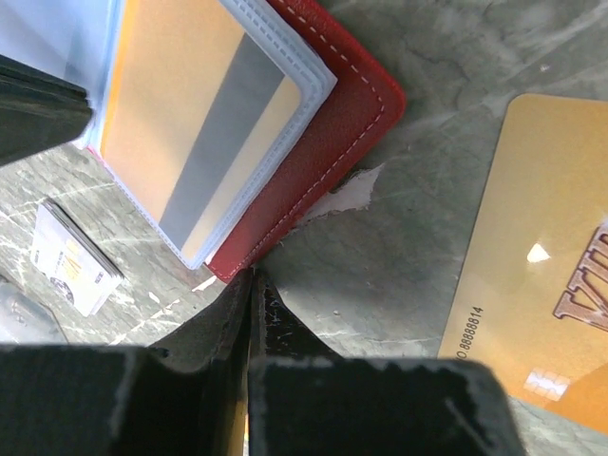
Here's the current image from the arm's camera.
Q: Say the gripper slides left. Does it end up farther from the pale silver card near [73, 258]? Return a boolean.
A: False
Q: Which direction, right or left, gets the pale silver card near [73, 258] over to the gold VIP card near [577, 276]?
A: Right
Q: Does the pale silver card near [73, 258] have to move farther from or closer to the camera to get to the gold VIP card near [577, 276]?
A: Closer
